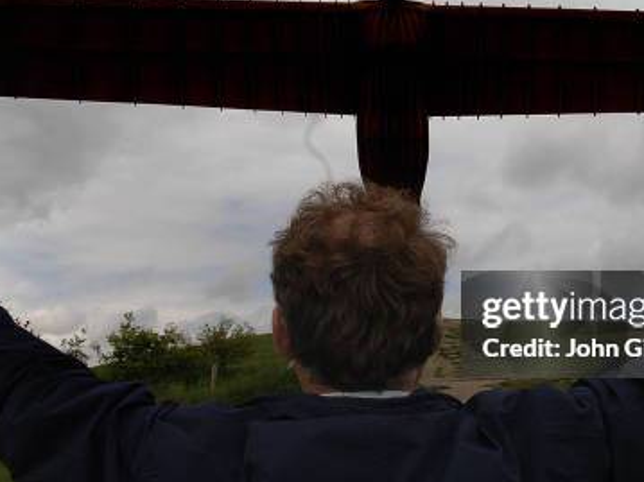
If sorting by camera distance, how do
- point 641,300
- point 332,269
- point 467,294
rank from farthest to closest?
point 467,294 > point 641,300 > point 332,269

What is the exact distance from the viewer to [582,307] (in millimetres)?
5650

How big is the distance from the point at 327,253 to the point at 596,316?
4253mm

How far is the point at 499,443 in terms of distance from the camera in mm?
1239

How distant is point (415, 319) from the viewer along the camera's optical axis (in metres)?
1.41

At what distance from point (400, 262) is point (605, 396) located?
0.42 m

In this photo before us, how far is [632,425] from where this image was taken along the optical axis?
1.26m

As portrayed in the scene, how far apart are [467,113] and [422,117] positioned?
0.66 meters

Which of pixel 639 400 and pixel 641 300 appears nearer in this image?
pixel 639 400

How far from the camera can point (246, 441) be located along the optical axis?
1.25m

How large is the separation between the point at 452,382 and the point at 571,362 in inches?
417

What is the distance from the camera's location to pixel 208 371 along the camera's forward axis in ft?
92.5

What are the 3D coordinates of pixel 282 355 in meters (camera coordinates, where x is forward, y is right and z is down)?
(1.51, -0.07, 0.22)

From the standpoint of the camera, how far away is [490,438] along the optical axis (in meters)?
1.24

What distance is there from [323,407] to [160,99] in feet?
8.51

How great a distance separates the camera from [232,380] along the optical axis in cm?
2651

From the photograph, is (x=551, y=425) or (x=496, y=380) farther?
(x=496, y=380)

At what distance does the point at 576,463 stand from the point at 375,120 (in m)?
2.01

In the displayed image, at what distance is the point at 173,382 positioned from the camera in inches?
1071

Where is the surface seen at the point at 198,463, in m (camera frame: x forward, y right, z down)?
(1.24, -0.19, 0.35)

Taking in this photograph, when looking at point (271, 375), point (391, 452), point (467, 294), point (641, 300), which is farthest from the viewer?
point (271, 375)

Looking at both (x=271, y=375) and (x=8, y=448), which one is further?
(x=271, y=375)

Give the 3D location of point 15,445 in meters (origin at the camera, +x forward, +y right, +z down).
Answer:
(1.33, -0.50, 0.34)
